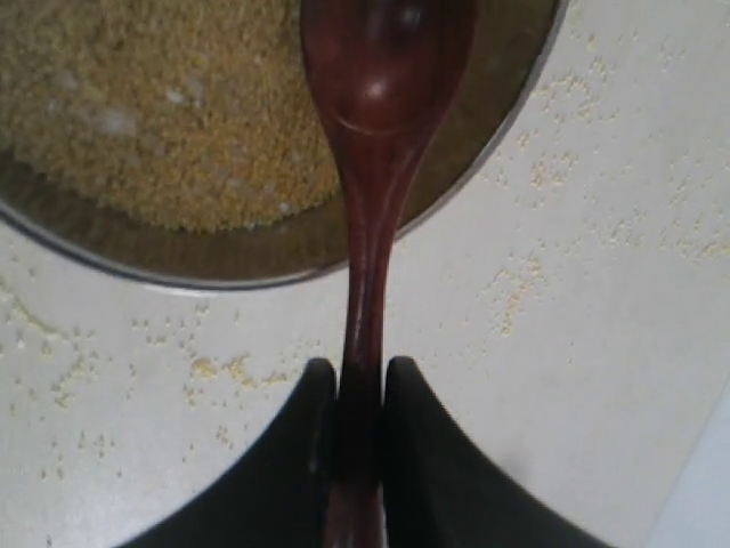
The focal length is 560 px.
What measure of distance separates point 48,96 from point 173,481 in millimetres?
182

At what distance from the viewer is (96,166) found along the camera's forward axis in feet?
0.402

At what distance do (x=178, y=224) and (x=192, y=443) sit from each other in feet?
0.435

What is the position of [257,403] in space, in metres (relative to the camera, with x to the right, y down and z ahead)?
(-0.045, 0.066, 0.240)

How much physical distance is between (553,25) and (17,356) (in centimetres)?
18.6

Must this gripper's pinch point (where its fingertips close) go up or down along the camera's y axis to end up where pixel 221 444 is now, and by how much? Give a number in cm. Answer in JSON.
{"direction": "down", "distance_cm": 5.2}

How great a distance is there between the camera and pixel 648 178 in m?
0.291

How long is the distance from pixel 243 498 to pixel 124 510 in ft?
0.656

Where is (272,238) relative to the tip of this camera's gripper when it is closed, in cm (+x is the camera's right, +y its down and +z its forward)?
(-2.3, -3.5, 2.6)

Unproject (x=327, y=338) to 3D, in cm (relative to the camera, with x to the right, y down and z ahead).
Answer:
(-1.5, 3.8, 24.2)

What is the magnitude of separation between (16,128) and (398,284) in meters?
0.164

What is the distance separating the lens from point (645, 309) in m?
0.351

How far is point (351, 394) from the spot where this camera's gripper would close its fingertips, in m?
0.016

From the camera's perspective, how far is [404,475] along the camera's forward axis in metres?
0.092

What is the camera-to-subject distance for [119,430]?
0.705 ft

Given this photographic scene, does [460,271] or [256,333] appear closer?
[256,333]

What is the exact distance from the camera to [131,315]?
0.195 metres

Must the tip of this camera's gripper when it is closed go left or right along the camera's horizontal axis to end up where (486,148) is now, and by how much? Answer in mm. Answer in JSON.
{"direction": "right", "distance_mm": 32}

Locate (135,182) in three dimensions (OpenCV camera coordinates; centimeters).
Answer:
(-5.2, -1.5, 12.8)

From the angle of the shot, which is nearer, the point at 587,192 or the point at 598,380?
the point at 587,192

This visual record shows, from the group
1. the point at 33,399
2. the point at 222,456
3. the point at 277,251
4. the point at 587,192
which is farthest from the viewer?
the point at 587,192

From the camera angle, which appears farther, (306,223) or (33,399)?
(33,399)

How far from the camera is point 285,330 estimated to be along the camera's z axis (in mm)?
229

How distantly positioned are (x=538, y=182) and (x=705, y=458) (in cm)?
38.4

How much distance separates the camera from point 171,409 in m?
0.221

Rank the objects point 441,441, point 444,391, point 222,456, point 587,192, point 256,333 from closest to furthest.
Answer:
point 441,441
point 256,333
point 222,456
point 587,192
point 444,391

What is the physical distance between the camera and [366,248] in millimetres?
107
